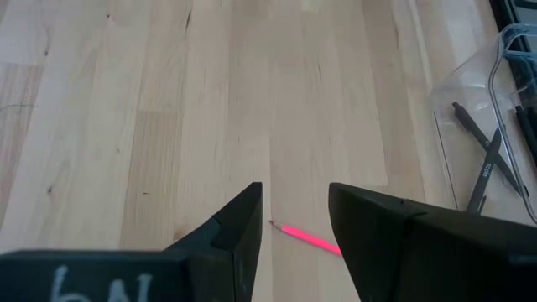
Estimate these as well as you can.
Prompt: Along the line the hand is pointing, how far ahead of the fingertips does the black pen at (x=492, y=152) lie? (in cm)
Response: approximately 25.1 cm

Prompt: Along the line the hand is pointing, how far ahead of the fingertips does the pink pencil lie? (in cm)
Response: approximately 14.0 cm

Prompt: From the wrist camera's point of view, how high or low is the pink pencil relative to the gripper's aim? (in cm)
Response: 12.1 cm down

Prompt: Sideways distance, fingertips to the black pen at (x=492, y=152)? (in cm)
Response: 29.9 cm to the right

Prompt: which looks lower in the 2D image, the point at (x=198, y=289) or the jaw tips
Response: the point at (x=198, y=289)

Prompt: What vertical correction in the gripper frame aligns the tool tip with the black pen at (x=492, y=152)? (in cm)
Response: 7.5 cm down

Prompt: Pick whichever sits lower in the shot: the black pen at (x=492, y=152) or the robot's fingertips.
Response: the robot's fingertips

